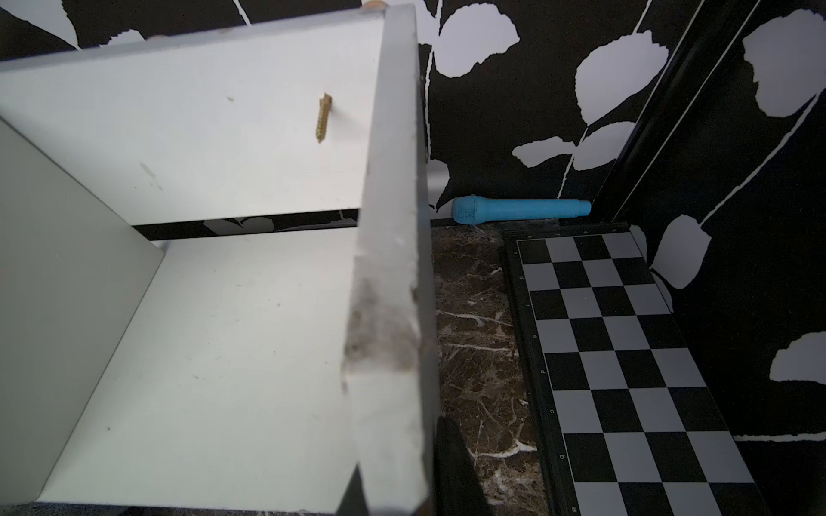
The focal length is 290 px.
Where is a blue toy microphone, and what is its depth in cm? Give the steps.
Location: (518, 208)
Endpoints: (451, 210), (590, 210)
Span in pixels = 590 − 451 = 139 px
Real span ≈ 23.5 cm
Distance = focal length × real span ÷ span in pixels = 290 × 23.5 ÷ 139 = 49.0 cm
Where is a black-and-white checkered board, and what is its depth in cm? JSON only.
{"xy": [625, 358], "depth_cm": 33.1}
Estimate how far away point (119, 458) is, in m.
0.145
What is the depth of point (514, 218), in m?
0.492
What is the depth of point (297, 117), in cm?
11.9
